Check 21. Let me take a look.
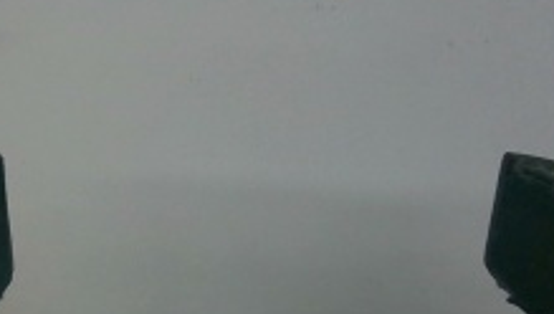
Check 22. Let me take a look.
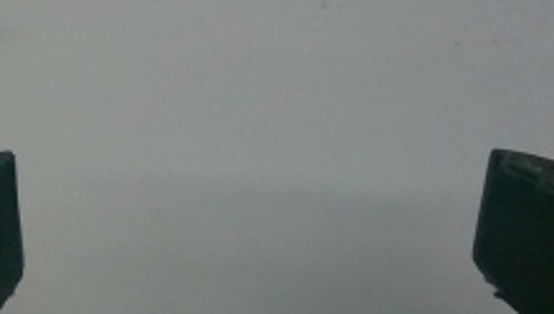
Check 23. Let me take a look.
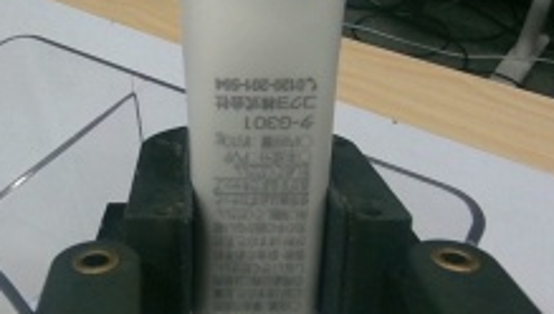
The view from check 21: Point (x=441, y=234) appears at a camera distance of seventeen centimetres.
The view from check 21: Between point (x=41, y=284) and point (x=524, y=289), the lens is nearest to point (x=524, y=289).
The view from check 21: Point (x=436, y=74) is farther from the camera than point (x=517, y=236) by eleven centimetres.
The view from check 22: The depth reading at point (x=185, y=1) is twenty-three centimetres.
